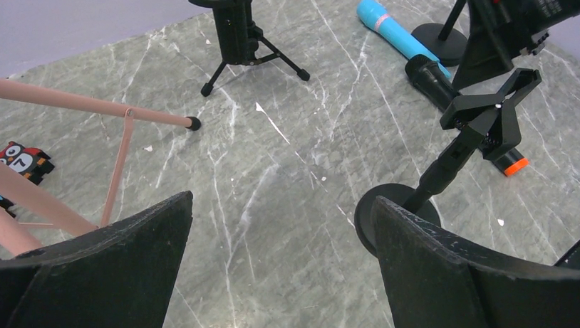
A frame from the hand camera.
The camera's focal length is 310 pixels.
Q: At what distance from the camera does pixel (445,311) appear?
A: About 3.0 in
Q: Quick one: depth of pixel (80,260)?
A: About 2.8 in
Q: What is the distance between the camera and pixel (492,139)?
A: About 8.5 in
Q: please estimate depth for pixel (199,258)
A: About 14.6 in
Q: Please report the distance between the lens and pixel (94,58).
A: About 21.7 in
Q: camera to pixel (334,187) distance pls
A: About 16.9 in
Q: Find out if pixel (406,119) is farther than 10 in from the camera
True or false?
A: True
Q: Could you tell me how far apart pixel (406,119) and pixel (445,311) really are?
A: About 18.2 in
